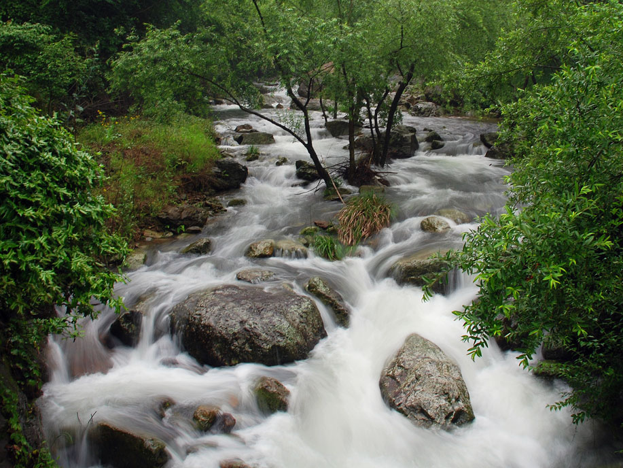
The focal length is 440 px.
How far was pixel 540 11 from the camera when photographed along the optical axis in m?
9.13

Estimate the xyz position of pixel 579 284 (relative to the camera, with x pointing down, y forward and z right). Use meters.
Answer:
(0.41, 3.57, 2.17)

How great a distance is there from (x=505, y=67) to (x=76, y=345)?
960cm

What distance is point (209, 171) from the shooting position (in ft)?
46.7

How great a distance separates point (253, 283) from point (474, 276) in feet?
13.0

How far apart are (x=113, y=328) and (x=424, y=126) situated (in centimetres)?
1897

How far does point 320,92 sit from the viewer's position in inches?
529

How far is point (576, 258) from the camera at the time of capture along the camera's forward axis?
3391 millimetres

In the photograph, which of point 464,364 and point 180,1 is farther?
point 180,1

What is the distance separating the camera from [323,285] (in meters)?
7.96

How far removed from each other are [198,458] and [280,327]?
2.15m

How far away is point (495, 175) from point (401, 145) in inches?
165

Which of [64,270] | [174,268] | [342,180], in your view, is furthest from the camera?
[342,180]

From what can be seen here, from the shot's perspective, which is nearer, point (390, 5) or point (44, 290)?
point (44, 290)

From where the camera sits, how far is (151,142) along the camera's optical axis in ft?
45.6

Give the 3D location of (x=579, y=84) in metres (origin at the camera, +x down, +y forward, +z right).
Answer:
(-1.29, 3.81, 2.32)

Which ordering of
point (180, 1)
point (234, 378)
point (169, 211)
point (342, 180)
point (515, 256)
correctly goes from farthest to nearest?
point (180, 1), point (342, 180), point (169, 211), point (234, 378), point (515, 256)

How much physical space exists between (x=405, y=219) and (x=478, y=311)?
7734mm

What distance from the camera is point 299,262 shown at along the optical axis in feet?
30.6

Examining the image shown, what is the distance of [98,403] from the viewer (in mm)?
5330

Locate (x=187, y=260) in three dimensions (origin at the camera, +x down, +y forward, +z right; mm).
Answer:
(564, 9531, -2657)

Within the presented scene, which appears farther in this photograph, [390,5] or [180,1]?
[180,1]

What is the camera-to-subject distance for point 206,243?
1007 centimetres
